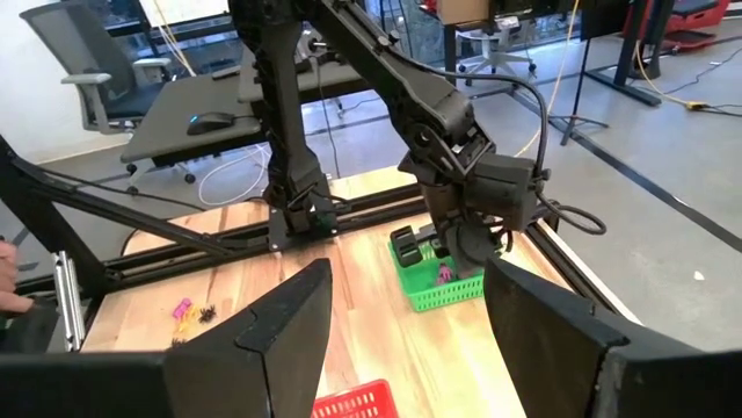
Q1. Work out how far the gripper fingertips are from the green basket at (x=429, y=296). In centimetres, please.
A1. About 42.0 cm.

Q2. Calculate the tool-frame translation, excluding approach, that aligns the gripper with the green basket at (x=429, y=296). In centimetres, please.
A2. 5.9 cm to the right / 23.7 cm down.

